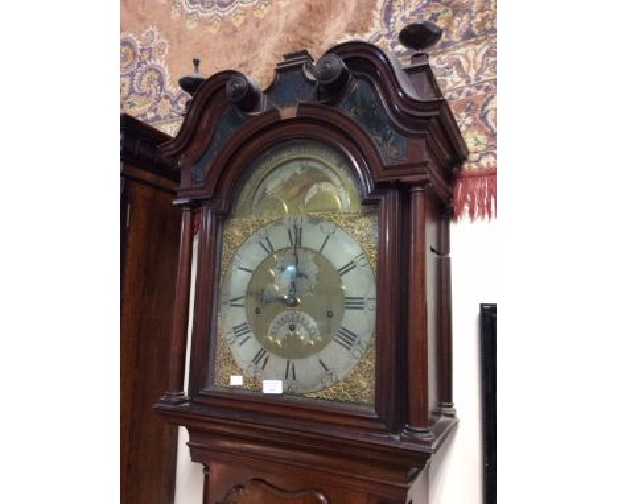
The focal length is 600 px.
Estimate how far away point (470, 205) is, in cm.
114.9
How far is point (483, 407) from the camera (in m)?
1.103
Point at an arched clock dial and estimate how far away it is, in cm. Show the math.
Location: (299, 304)
Opposite edges: (292, 391), (305, 215)
Size in pixels = sqrt((305 - 292)^2 + (391 - 215)^2) = 176 px
True size: about 30.9 cm
Distance = focal length * true size / size in pixels = 600 * 30.9 / 176 = 105.3 cm
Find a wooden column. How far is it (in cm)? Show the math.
Location: (417, 323)
Opposite edges: (415, 186), (417, 437)
Size in pixels = sqrt((417 - 415)^2 + (437 - 186)^2) = 251 px
True size: about 39.8 cm
Distance = focal length * true size / size in pixels = 600 * 39.8 / 251 = 95.1 cm
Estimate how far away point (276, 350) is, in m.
1.051
